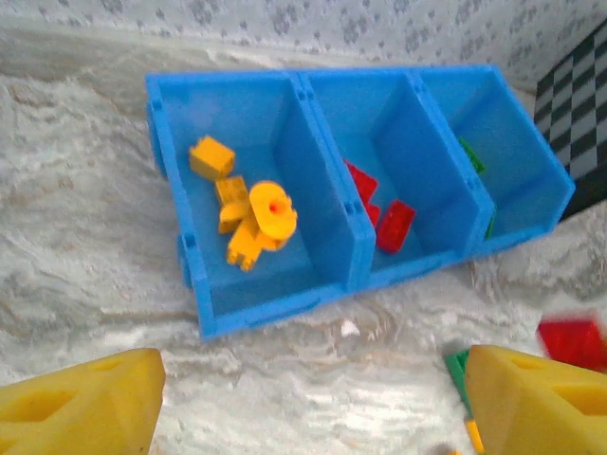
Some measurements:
Q1. In a mirror-image copy of this photo, is the yellow brick at pixel 211,158 to the left or right of the green brick at pixel 456,360? Answer in JSON.
A1. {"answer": "right"}

Q2. Moving the center of a region of interest from the green brick at pixel 456,360 over to the yellow brick at pixel 211,158, is the horizontal move to the left or right? Answer in JSON.
A2. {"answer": "left"}

